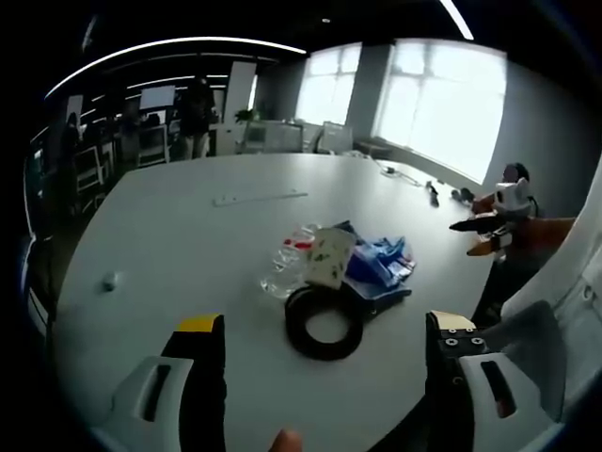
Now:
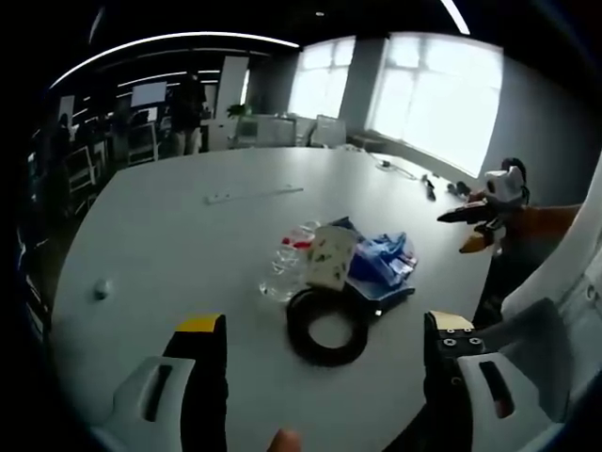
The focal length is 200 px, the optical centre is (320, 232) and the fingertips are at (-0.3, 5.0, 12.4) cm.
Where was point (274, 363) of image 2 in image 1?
[271, 355]
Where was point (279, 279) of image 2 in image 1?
[280, 276]
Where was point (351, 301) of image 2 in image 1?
[348, 300]
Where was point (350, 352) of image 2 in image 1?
[345, 348]
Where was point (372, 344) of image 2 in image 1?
[367, 341]
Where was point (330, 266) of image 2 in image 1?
[327, 265]
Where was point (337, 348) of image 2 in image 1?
[333, 344]
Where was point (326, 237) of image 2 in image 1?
[325, 238]
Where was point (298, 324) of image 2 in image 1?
[296, 320]
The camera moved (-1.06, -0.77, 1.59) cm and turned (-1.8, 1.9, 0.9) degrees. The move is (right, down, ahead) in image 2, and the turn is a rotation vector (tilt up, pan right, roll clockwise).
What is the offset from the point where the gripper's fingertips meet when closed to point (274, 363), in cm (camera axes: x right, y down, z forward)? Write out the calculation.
Match in image 1: (271, 355)
Lens distortion: too large to triangulate
Estimated depth ≈ 18.9 cm
Right of the camera ≈ -5.3 cm
Down from the camera ≈ 15.0 cm
Offset = (right, down, depth) − fingertips = (-5.3, 15.0, 18.9) − (-0.3, 5.0, 12.4) = (-5.0, 10.0, 6.5) cm
Between the fingers? no
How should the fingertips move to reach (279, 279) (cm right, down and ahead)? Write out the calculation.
Match in image 1: (280, 276)
Lens distortion: small
With the camera's turn undone = (280, 276) rotated by (1.8, -1.9, -0.9) degrees = (274, 270)
Parallax in y = 270 − 279 = -9 px, too small to triangulate
Estimated depth ≈ 27.2 cm
Right of the camera ≈ -5.8 cm
Down from the camera ≈ 6.6 cm
Offset = (right, down, depth) − fingertips = (-5.8, 6.6, 27.2) − (-0.3, 5.0, 12.4) = (-5.5, 1.6, 14.8) cm
Between the fingers? no
